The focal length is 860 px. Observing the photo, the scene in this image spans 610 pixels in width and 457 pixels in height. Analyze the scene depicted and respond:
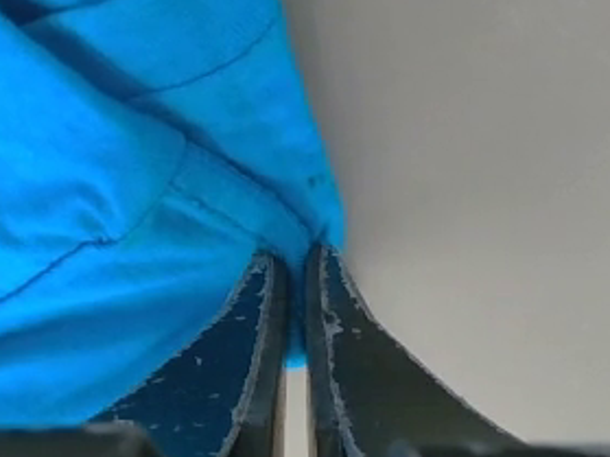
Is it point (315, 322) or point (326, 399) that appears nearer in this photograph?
point (326, 399)

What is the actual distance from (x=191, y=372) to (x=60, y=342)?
0.073 metres

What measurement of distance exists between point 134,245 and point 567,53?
0.261ft

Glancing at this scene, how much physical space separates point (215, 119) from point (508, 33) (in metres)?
0.050

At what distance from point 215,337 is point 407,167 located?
5.9 centimetres

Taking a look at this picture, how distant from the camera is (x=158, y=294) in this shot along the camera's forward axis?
0.505 ft

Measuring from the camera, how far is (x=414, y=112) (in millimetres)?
144

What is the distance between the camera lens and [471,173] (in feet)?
0.490

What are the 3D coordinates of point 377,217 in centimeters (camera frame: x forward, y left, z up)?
(15.4, -1.3, 0.2)

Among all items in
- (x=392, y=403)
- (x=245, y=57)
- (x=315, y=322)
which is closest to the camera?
(x=392, y=403)

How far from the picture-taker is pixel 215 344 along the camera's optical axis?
101 mm

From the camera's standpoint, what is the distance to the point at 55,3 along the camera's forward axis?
128 mm

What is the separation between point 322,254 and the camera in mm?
139

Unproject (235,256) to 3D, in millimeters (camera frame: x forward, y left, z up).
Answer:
(151, 12, -5)

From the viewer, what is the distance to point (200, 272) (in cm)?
15.2

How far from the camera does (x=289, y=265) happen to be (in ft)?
0.460

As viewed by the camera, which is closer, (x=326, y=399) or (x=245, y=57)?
(x=326, y=399)

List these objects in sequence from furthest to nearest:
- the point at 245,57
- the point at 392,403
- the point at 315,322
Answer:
1. the point at 245,57
2. the point at 315,322
3. the point at 392,403

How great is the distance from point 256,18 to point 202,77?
0.013 m

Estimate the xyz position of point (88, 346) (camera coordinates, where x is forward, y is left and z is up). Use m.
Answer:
(0.158, 0.039, -0.021)

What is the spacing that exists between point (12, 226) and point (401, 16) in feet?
0.243

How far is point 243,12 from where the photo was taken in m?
0.131
